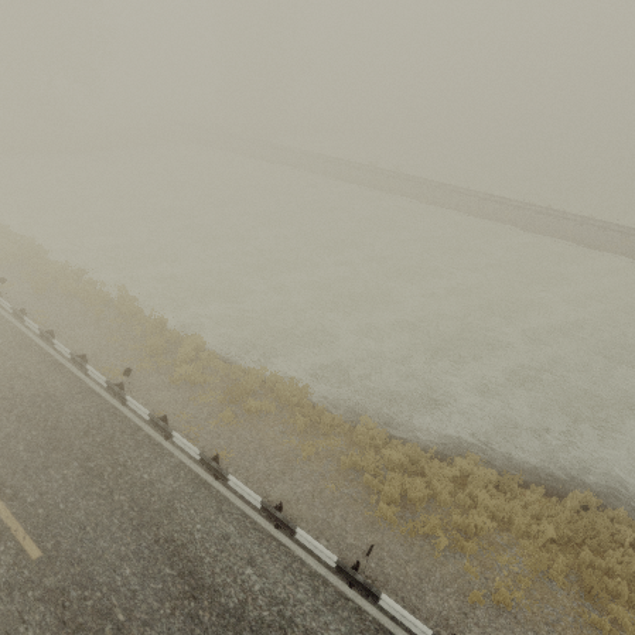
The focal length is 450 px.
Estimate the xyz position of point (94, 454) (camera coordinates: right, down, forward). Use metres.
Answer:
(-5.61, 3.46, 11.06)

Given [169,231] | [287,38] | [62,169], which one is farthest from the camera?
[287,38]

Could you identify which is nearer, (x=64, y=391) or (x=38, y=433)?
(x=38, y=433)

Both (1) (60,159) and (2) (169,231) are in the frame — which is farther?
(1) (60,159)

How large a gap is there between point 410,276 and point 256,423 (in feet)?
48.4

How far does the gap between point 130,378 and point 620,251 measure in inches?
1180

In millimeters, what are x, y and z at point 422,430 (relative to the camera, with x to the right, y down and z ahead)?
(3182, 3474, 13666)

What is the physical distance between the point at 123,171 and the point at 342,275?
25025 millimetres

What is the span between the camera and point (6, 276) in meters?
19.5

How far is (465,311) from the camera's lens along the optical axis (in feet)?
70.6

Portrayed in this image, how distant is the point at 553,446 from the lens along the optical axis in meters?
13.7

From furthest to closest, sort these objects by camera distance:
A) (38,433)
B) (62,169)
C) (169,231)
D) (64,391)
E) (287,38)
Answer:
(287,38)
(62,169)
(169,231)
(64,391)
(38,433)

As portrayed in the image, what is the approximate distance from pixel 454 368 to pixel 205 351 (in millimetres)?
9229

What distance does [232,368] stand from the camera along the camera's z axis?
15.1m

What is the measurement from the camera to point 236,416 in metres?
13.1

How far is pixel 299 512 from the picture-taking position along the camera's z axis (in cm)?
1038

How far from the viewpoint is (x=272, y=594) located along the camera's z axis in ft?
27.7

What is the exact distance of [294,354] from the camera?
17.0 meters

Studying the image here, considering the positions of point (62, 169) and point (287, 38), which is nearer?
point (62, 169)

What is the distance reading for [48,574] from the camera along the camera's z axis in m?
8.33
